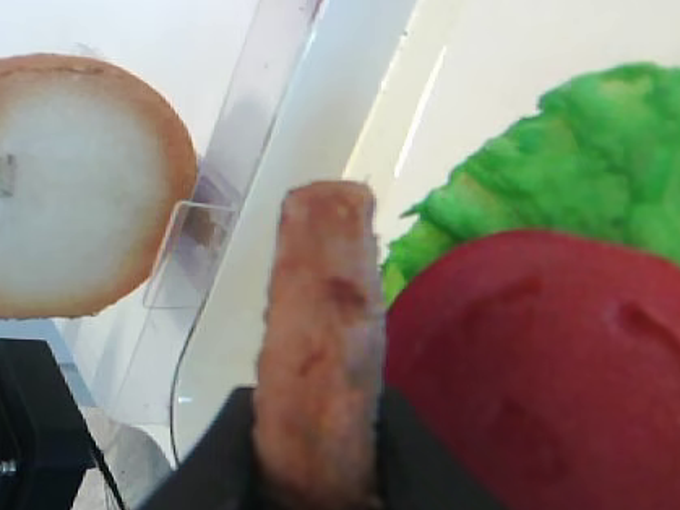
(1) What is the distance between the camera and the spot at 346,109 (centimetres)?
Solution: Roughly 23.3 cm from the viewpoint.
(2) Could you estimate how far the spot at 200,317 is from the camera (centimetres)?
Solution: Approximately 24.5 cm.
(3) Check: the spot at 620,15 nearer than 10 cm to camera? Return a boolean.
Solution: false
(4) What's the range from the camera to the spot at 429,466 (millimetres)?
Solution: I'd estimate 92 mm.
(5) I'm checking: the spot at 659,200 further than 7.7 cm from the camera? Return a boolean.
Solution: true
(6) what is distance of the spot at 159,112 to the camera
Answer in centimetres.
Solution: 27.0 cm or so.
